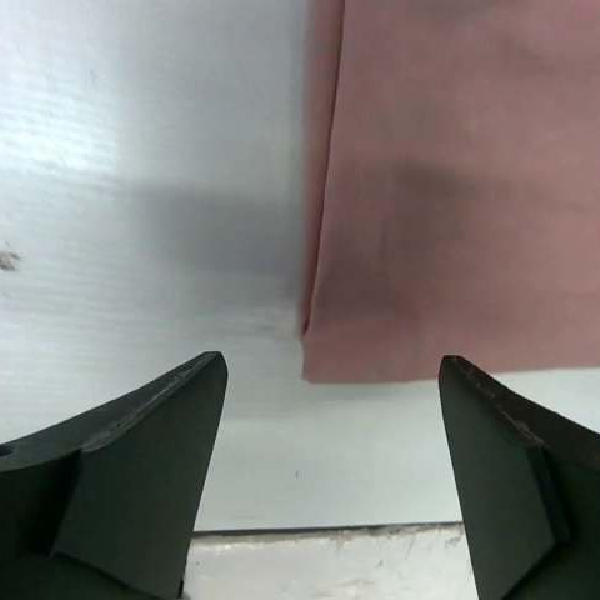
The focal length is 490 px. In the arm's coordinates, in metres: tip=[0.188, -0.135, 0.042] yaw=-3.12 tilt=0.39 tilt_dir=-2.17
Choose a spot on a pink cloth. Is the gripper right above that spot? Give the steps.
Pink cloth: at (531, 188)
Spot straight below the gripper: (315, 311)
Offset right in the image ≈ 0.075 m
Offset up in the image ≈ 0.040 m
Image right, in the arm's axes = (cos(yaw), sin(yaw)) = (cos(-3.12), sin(-3.12)) = (-1.000, -0.022)
Image up, in the arm's axes = (-sin(yaw), cos(yaw)) = (0.022, -1.000)
Move = offset right * image right + offset up * image up = 0.075 * (-1.000, -0.022) + 0.040 * (0.022, -1.000) = (-0.074, -0.042) m
Goal = tip + move = (0.188, -0.135) + (-0.074, -0.042) = (0.114, -0.177) m
Length of the move = sqrt((-0.074)^2 + (-0.042)^2) = 0.085 m
Lined up (within 0.02 m)? 0.085 >= 0.02, so no
